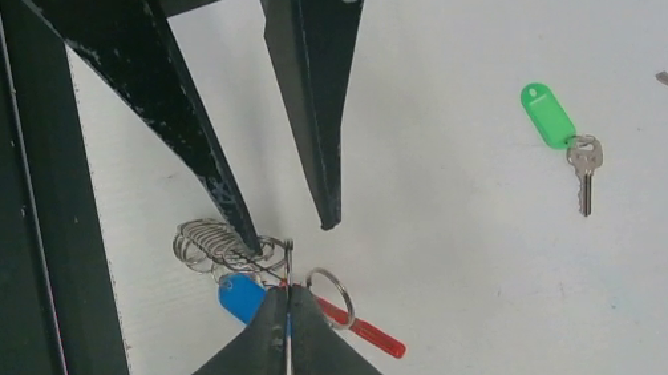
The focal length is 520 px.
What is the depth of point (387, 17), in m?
0.335
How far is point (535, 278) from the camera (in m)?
0.325
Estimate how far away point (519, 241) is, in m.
0.326
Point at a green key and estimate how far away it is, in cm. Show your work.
Pixel: (541, 105)
Edges: (527, 85), (567, 146)
Size in the image = sqrt((567 - 527)^2 + (146 - 85)^2) = 73 px
Actual size: about 4.8 cm
Depth = focal length * actual size / size in the image = 520 * 4.8 / 73 = 34.2 cm
